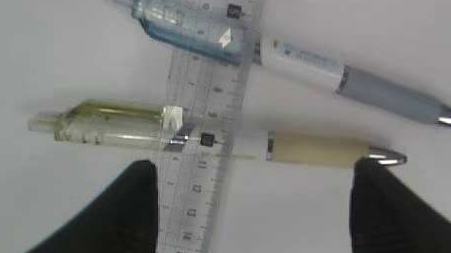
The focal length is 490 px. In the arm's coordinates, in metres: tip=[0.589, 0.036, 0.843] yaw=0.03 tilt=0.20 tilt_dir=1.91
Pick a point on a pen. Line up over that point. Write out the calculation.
Pen: at (192, 30)
Where the gripper would land: (263, 111)
Gap right in the picture ≈ -0.027 m
Gap up in the picture ≈ 0.033 m
Picture right, in the arm's axes = (cos(yaw), sin(yaw)) = (cos(0.03), sin(0.03)) = (1.000, 0.030)
Picture up, in the arm's axes = (-sin(yaw), cos(yaw)) = (-0.030, 1.000)
Move = gap right × picture right + gap up × picture up = -0.027 × (1.000, 0.030) + 0.033 × (-0.030, 1.000) = (-0.028, 0.032) m
Goal = tip + move = (0.589, 0.036) + (-0.028, 0.032) = (0.561, 0.068) m
Length of the move = √((-0.028)² + 0.032²) = 0.043 m
Lined up already (within 0.02 m)? 0.043 ≥ 0.02, so no
